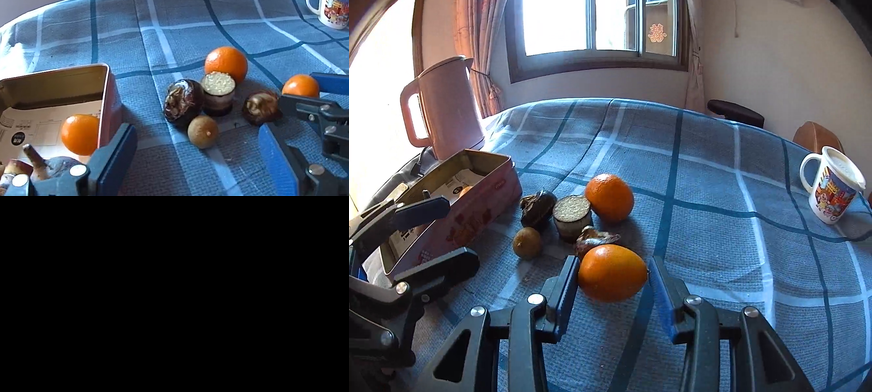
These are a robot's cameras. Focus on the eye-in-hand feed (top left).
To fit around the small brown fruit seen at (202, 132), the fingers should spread 25 mm.
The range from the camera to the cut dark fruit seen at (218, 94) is 194 mm.
